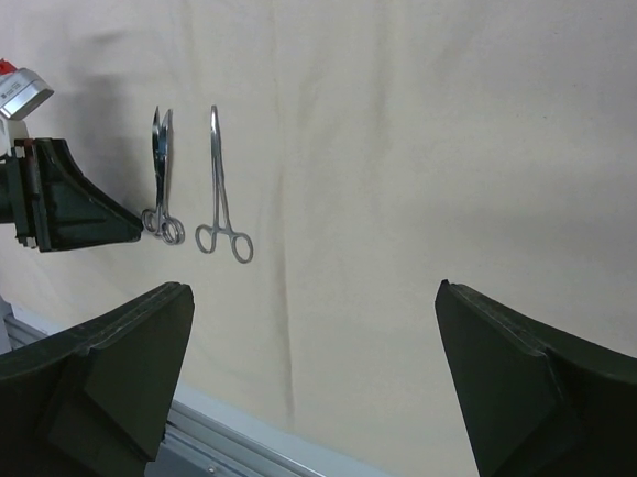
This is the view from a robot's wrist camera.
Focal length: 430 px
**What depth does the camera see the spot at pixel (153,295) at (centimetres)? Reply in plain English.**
Estimated at 12 cm.

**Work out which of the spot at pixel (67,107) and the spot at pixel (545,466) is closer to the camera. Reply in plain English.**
Pretty sure it's the spot at pixel (545,466).

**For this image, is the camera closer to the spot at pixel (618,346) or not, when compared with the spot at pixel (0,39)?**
Yes.

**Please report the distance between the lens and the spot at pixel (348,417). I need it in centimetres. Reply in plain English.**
Looks like 39 cm.

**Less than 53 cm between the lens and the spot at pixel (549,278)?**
Yes.

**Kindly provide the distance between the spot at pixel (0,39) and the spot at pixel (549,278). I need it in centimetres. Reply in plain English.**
It comes to 62 cm.

